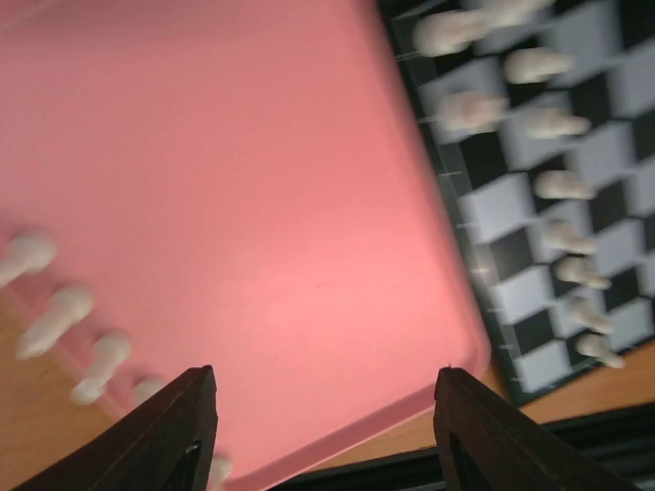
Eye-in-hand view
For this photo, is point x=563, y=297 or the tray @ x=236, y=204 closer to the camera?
The tray @ x=236, y=204, I think.

